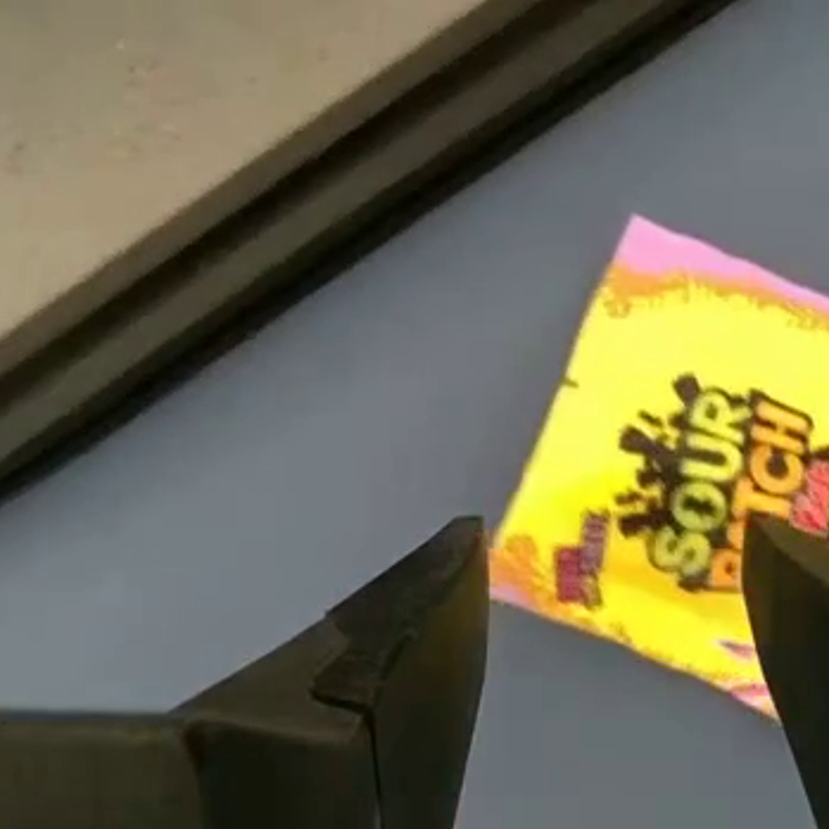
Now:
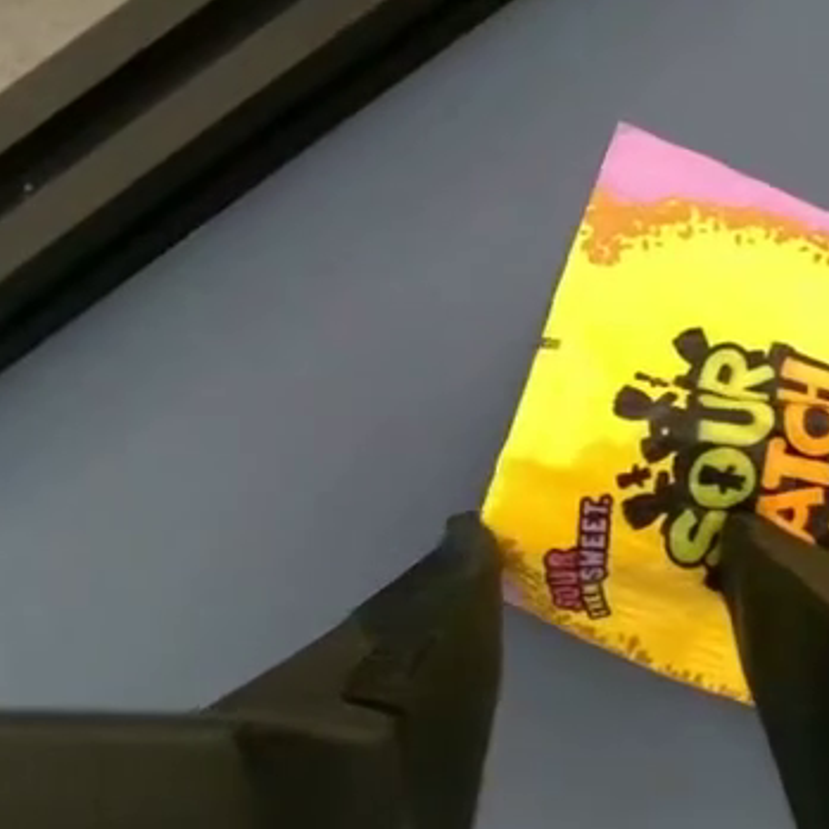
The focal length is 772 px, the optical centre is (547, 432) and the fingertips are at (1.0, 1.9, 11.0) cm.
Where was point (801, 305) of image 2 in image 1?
[775, 359]
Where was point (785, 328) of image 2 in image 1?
[761, 377]
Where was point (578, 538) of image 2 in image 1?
[581, 542]
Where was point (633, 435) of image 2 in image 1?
[630, 465]
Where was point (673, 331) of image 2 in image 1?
[672, 374]
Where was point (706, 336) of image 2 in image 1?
[698, 380]
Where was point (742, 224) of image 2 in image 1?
[729, 293]
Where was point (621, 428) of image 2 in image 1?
[621, 459]
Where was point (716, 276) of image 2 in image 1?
[708, 333]
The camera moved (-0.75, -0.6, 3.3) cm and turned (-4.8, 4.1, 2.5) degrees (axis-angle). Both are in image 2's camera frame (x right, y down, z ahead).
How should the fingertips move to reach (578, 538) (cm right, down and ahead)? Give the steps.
In image 1: (581, 542)
Lens distortion: small
Corrected for the turn = (581, 542) rotated by (4.8, -4.1, -2.5) degrees = (529, 476)
Disparity in y = 476 - 538 = -62 px
Pixels from centre = 476 - 432 = 44 px
Depth = (focal length * move down - pixels from centre * move ahead) / disparity = (772 * (-0.6) - 44 * 3.3) / (-62) = (-463.2 - 145.2) / (-62) = -608.4 / (-62) = 9.8 cm
Right of the camera = (x - centre x) * depth / focal length = (578 - 547) * 9.8 / 772 = 0.4 cm
Down from the camera = (y - centre y) * depth / focal length = (538 - 432) * 9.8 / 772 = 1.3 cm
Offset = (right, down, depth) - fingertips = (0.4, 1.3, 9.8) - (1.0, 1.9, 11.0) = (-0.6, -0.6, -1.2) cm
Would closing now pinch that exact spot? yes
